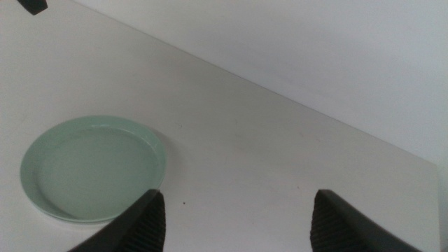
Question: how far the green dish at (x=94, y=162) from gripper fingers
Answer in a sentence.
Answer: The green dish at (x=94, y=162) is located 39.8 cm from the end effector's fingertips.

